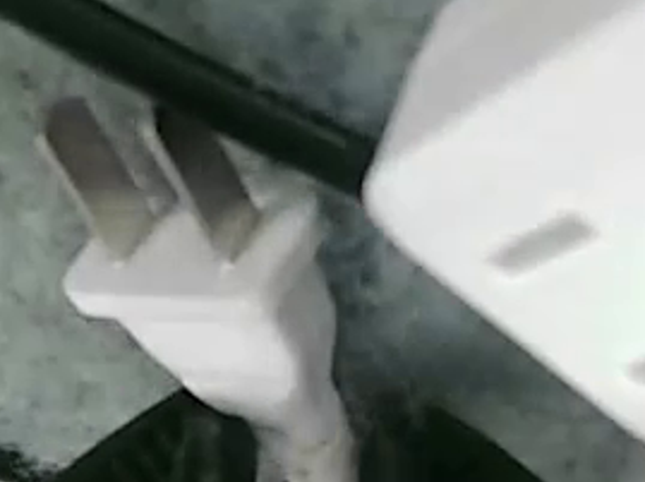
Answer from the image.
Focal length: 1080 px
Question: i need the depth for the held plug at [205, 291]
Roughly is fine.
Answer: 10 cm

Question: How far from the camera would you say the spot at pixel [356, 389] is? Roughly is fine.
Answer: 12 cm

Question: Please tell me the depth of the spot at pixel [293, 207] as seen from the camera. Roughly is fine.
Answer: 10 cm

